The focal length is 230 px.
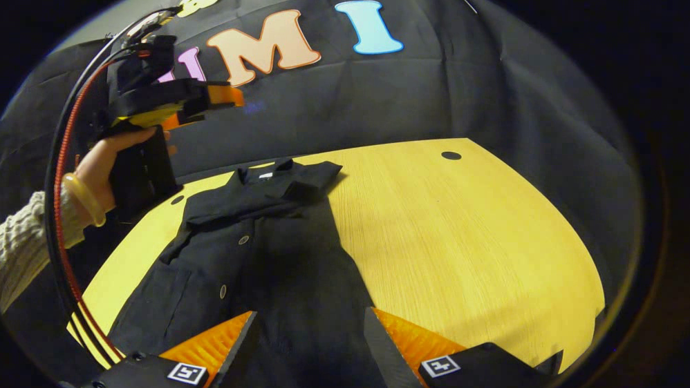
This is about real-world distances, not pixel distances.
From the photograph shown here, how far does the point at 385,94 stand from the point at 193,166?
2.747 ft

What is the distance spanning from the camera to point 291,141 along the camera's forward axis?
78.4 cm

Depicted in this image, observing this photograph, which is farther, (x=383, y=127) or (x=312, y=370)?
(x=383, y=127)

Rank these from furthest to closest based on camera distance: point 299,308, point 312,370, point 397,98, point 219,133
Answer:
point 219,133
point 397,98
point 299,308
point 312,370

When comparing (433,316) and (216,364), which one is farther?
(433,316)

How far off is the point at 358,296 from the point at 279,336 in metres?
0.097

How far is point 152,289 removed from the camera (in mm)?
225

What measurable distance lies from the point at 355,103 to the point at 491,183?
495 millimetres

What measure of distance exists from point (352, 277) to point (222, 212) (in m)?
0.269

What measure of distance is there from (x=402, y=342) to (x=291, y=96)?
79.1 cm

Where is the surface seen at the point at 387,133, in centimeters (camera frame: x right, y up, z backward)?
(14.8, 23.4, -73.9)

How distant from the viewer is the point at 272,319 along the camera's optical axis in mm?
199

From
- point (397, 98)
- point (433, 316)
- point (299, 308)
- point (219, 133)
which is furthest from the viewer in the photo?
point (219, 133)

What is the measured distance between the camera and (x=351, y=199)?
1.339 ft

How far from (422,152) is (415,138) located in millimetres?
185

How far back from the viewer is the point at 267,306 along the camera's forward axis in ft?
0.707

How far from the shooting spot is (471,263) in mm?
239

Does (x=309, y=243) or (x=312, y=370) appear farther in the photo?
(x=309, y=243)

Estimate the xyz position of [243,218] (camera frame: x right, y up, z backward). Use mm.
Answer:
(-175, -44, -368)

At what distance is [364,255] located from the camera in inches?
11.04

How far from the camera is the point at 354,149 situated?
2.170ft

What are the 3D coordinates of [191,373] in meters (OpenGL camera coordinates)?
(-0.053, -0.071, -0.041)

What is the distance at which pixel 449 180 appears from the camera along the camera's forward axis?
1.394ft
